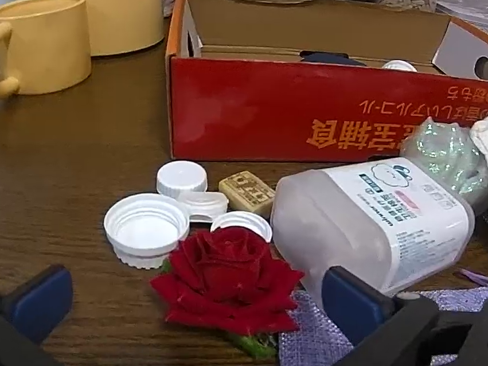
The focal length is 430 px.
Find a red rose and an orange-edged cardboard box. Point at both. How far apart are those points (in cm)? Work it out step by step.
Red rose: at (225, 283), depth ≈ 15.4 cm
Orange-edged cardboard box: at (244, 96), depth ≈ 24.5 cm
Offset in the image plane ≈ 8.6 cm
Depth offset = 24.5 - 15.4 = 9.1 cm
Straight-line distance = √(offset in the image plane² + depth offset²) = √(8.6² + 9.1²) = 12.5 cm
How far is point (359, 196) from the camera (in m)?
0.17
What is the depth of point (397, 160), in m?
0.20
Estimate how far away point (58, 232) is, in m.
0.22
